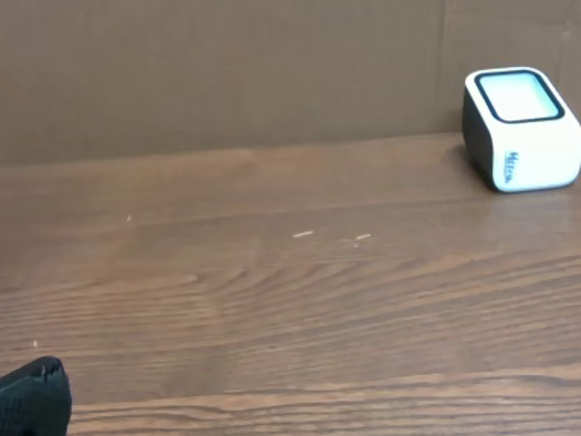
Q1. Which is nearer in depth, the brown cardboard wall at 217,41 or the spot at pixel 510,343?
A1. The spot at pixel 510,343

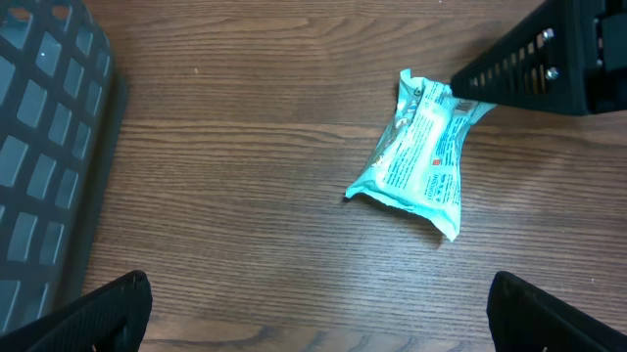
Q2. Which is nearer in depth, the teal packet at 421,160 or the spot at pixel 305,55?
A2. The teal packet at 421,160

